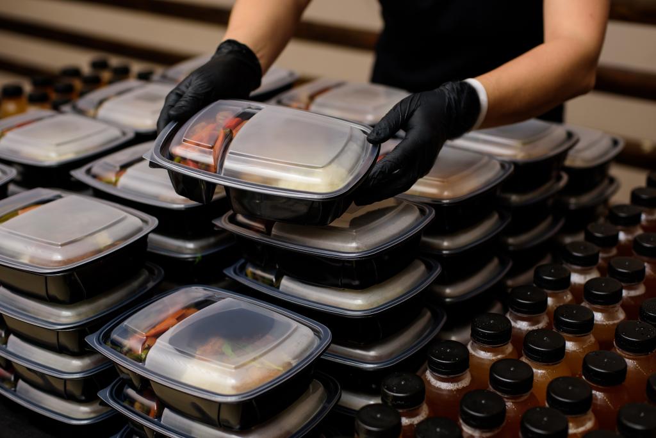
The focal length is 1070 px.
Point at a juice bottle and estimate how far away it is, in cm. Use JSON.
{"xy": [447, 378], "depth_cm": 93.4}
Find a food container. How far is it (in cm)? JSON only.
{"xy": [215, 355], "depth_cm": 89.5}
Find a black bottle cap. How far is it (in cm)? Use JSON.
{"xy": [569, 395], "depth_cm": 85.6}
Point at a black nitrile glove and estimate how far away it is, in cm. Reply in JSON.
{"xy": [419, 137], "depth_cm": 104.2}
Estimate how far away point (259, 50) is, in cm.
133.3
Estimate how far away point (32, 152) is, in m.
1.214
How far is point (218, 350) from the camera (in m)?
0.900
